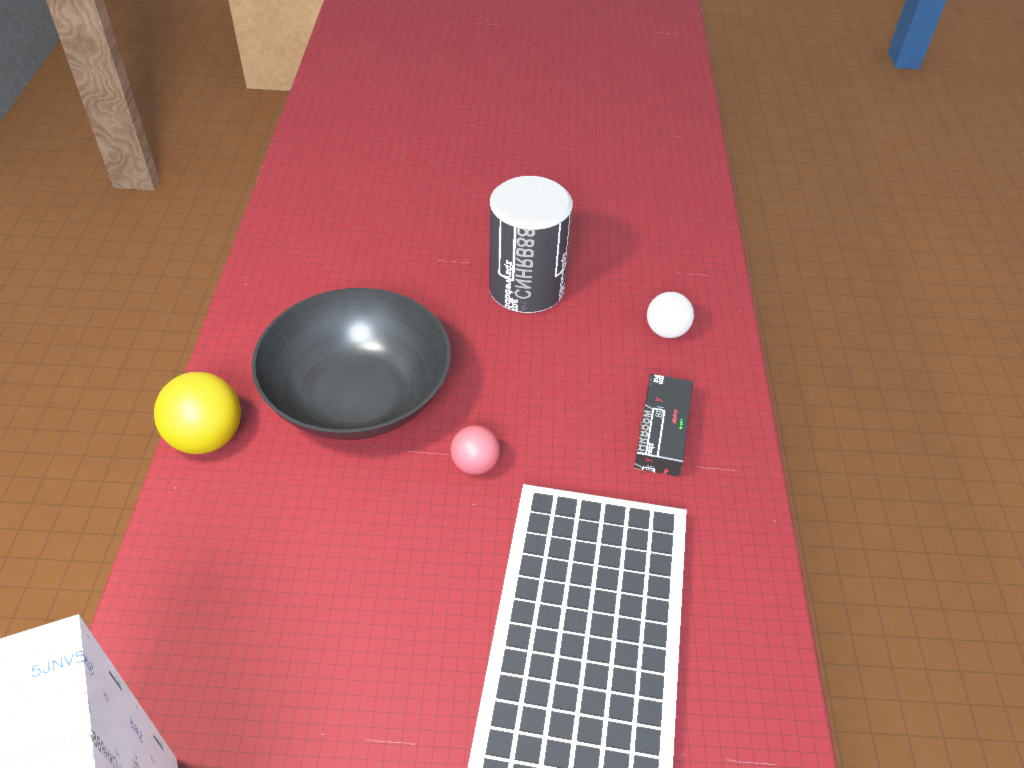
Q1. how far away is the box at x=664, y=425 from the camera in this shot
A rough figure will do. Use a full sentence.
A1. From the lens, the box at x=664, y=425 is about 78 centimetres away.

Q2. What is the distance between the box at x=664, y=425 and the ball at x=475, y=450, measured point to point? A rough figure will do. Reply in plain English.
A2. Straight-line distance, the box at x=664, y=425 to the ball at x=475, y=450: 16 centimetres.

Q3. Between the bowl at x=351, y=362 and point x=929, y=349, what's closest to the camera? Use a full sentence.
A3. Of the two, the bowl at x=351, y=362 and point x=929, y=349, the one nearest the camera is the bowl at x=351, y=362.

